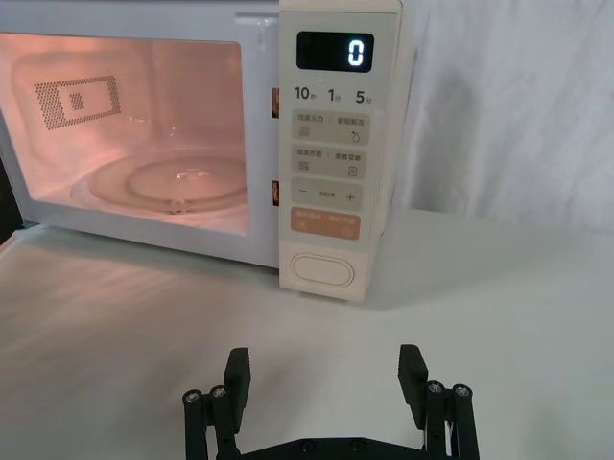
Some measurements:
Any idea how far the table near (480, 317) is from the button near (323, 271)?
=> 155 millimetres.
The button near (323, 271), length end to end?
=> 57 millimetres.
